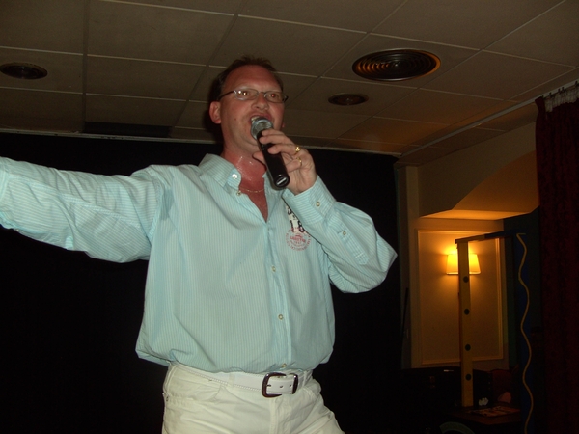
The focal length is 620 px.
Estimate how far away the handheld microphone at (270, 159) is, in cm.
136.3
